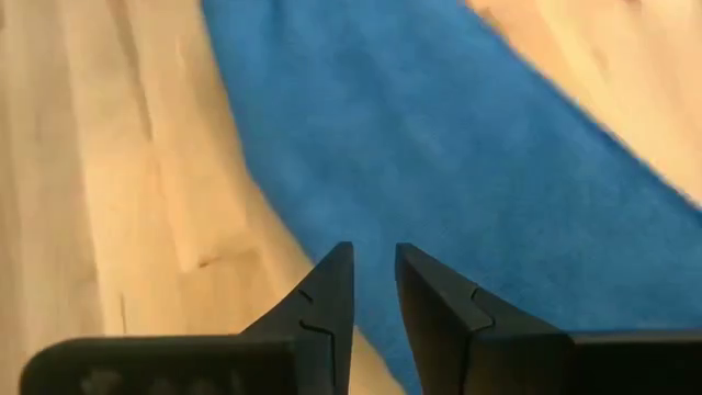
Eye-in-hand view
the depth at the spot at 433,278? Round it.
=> 8 centimeters
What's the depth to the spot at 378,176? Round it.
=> 17 centimeters
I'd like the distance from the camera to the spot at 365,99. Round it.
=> 18 centimeters
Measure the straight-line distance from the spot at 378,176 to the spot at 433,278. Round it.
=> 9 centimeters
